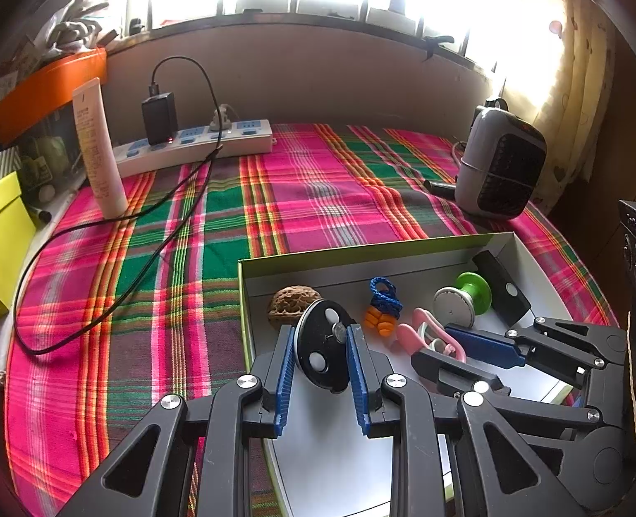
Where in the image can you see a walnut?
(289,303)

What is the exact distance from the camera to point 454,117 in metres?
0.51

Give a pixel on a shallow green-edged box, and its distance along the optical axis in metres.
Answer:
[362, 251], 0.155 metres

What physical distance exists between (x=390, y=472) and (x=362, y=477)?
0.01 metres

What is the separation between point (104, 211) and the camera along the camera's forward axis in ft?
0.63

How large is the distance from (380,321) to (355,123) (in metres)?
0.47

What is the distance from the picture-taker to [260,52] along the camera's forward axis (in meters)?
0.35

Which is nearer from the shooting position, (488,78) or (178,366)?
(178,366)

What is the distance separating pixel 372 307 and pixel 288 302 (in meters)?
0.05

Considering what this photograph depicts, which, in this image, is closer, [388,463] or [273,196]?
[388,463]

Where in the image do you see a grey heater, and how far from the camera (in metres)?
(500, 168), 0.208 metres

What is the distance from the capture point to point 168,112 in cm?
24.6

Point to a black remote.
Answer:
[502,290]

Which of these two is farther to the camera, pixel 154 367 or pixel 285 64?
pixel 285 64

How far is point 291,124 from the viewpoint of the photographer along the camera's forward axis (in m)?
0.40

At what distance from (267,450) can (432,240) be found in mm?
160

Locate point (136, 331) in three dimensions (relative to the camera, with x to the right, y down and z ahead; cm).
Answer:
(-12.0, 4.7, 13.2)

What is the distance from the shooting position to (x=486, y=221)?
0.851 feet

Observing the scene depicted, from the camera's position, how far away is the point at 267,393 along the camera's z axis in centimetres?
7.3

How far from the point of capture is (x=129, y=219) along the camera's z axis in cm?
20.1

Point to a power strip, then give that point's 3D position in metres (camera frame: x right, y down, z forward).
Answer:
[196,146], at (-0.151, -0.141, 0.270)

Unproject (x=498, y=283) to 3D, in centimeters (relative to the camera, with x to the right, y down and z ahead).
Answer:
(14.2, 1.8, 16.3)

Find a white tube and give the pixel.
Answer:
(99,148)
